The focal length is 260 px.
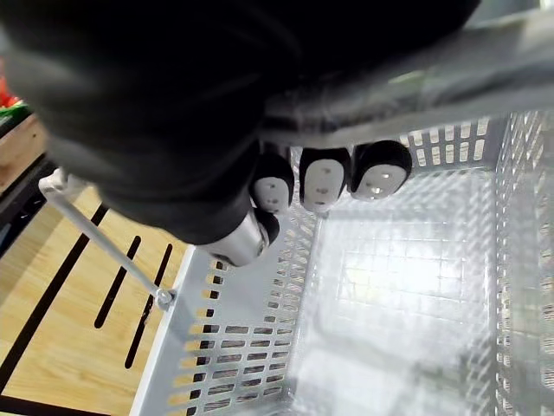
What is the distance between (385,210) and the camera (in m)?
0.319

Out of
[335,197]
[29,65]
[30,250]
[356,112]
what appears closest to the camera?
[29,65]

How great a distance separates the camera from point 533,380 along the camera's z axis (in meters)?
0.133

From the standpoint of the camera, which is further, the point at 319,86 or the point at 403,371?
the point at 403,371

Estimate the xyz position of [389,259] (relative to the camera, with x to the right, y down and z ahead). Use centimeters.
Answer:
(13.9, 4.9, 30.8)

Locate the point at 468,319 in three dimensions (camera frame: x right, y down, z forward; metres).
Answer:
(0.191, 0.098, 0.252)

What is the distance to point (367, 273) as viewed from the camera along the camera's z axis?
319mm

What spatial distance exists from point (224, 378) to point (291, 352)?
0.096m

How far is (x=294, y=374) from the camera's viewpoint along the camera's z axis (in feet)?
1.011

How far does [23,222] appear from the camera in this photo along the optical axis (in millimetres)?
430

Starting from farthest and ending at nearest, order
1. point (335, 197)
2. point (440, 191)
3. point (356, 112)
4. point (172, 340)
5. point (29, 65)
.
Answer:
point (440, 191), point (172, 340), point (335, 197), point (356, 112), point (29, 65)

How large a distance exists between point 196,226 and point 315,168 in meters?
0.044

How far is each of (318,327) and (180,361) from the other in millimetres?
175

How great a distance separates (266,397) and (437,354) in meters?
0.186

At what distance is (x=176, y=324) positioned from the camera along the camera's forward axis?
0.203m

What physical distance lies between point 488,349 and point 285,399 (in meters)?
0.213

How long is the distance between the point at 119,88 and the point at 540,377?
20.3 centimetres

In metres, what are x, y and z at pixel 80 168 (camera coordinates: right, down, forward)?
(-0.046, -0.012, 0.062)

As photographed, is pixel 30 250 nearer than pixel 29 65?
No

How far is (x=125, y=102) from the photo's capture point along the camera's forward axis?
0.046 m

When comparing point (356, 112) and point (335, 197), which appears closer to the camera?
point (356, 112)

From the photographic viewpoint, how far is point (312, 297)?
0.346m

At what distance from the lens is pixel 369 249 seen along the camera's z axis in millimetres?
320
